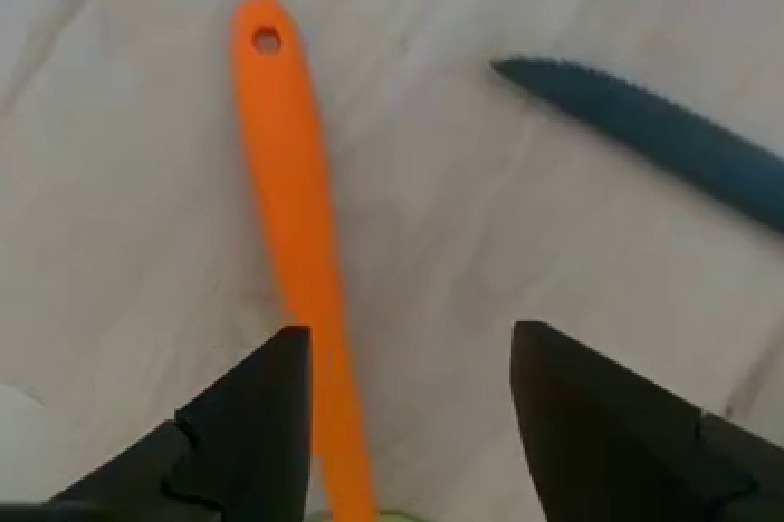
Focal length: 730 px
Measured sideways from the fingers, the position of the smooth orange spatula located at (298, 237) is two centimetres to the left.
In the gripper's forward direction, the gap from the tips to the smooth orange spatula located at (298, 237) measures six centimetres.
